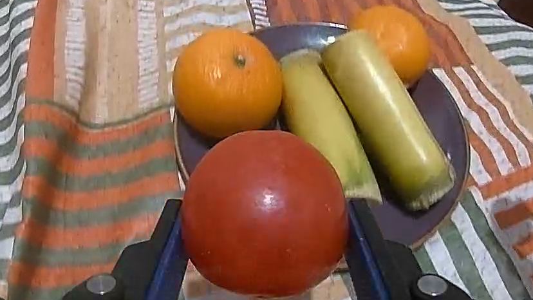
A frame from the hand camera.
From the red tomato at (262, 203), how far is the striped patchwork quilt at (1, 159)? In centimeters, please.
Around 22.5 cm, point to point.

Does the red tomato at (262, 203) stretch wider than 8.7 cm?
No.

Farther one, the red tomato at (262, 203) or the small orange at (226, 80)?
The small orange is farther.

